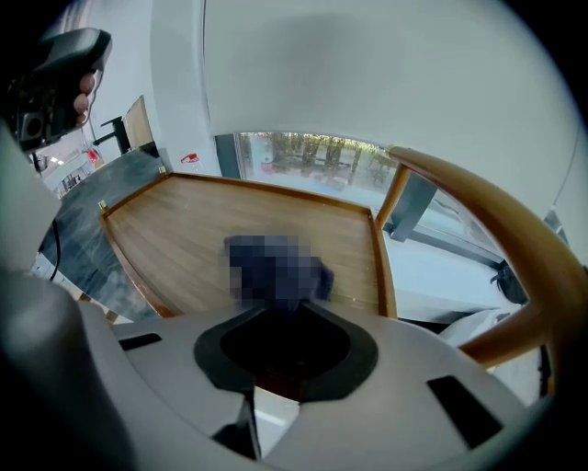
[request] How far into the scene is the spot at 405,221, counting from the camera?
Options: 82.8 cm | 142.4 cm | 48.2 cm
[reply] 48.2 cm
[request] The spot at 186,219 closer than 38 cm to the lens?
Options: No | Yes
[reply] Yes
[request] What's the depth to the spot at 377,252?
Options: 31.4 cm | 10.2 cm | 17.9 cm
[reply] 17.9 cm
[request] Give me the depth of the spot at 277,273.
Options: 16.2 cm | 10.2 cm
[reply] 10.2 cm
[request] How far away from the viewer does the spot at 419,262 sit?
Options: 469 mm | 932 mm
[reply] 469 mm
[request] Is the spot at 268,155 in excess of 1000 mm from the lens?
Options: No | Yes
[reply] No
